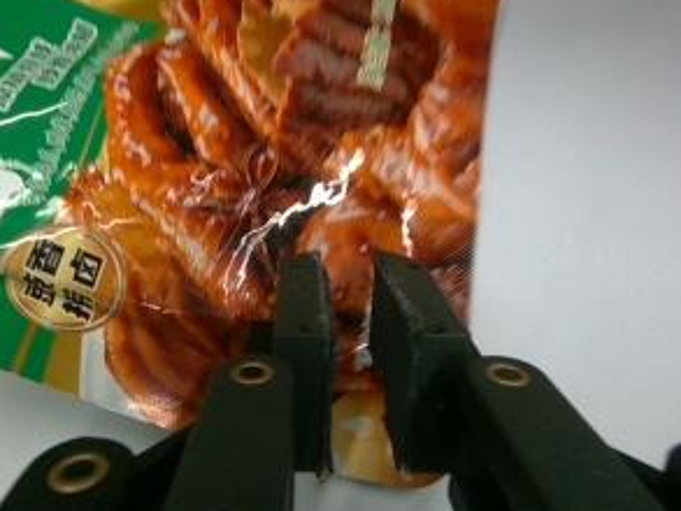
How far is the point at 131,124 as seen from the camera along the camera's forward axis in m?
0.130

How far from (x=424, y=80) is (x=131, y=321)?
0.103 metres

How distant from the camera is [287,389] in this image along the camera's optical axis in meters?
0.066

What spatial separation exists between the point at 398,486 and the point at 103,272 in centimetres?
8.1

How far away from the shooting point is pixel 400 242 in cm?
12.7

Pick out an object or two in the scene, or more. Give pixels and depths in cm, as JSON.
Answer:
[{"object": "packet", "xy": [254, 135], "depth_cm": 13.1}]

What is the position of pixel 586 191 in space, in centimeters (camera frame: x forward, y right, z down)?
(14.4, 6.7, -1.8)

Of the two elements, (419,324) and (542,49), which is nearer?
(419,324)

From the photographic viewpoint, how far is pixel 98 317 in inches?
4.38

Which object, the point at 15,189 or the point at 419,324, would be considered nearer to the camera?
the point at 419,324

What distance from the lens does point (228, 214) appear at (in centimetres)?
12.2

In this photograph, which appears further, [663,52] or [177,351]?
[663,52]

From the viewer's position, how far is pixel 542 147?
0.149m

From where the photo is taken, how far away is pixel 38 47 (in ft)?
0.453

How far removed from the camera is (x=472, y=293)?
12.9 centimetres

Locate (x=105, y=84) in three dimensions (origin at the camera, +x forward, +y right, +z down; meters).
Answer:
(0.134, -0.065, -0.047)

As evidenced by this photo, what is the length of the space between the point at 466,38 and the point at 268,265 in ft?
0.312
